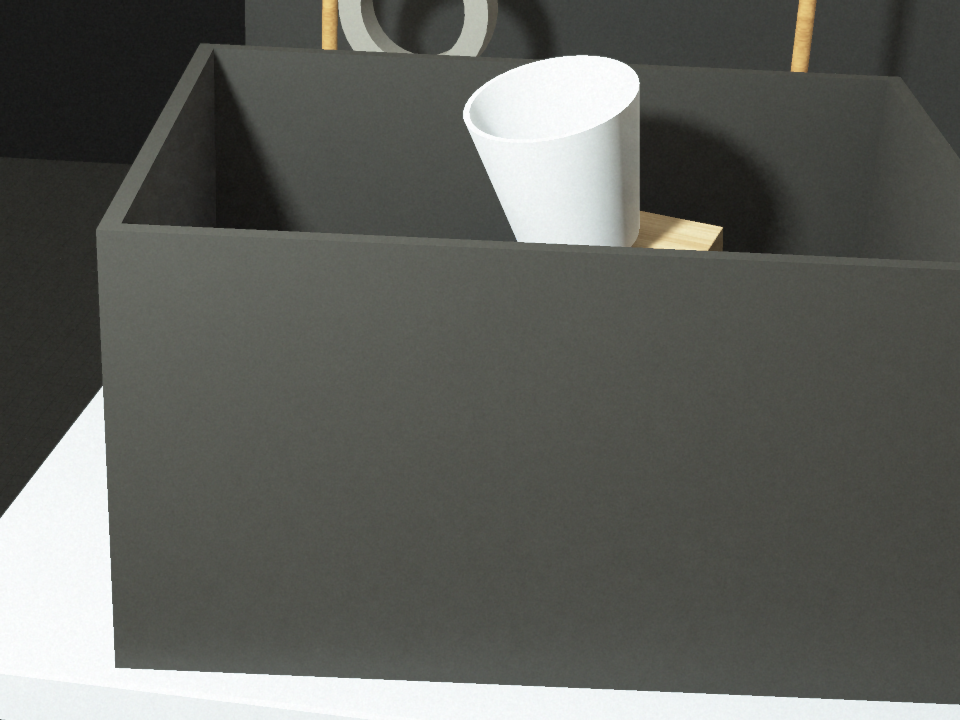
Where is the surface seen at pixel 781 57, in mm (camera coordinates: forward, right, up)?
(1386, 228, 229)

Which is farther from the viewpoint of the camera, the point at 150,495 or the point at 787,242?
the point at 787,242

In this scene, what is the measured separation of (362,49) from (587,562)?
22.16 inches

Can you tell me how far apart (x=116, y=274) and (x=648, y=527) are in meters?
0.261

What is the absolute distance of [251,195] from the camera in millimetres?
1070

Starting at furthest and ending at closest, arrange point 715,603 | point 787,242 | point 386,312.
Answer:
point 787,242, point 715,603, point 386,312

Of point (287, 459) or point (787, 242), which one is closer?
point (287, 459)

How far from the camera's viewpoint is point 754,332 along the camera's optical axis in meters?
0.787

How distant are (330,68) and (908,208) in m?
0.330

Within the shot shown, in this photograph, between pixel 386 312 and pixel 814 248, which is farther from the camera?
pixel 814 248

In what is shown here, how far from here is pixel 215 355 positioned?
2.603 feet

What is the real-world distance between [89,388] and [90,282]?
493 millimetres

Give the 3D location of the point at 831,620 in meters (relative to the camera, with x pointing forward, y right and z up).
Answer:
(0.847, 0.163, -0.121)

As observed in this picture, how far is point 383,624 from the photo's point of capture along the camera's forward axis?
85.0cm

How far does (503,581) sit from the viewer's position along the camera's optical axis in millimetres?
840

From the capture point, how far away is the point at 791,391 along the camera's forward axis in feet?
2.620

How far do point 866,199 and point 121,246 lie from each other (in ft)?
1.580

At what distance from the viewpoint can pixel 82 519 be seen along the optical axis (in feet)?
3.231

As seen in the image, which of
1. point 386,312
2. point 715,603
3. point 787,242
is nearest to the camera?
point 386,312

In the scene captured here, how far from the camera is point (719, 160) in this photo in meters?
1.059

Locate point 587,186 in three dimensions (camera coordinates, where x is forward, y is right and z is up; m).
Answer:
(0.902, 0.053, 0.085)

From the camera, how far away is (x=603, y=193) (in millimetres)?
909

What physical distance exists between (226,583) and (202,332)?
126mm
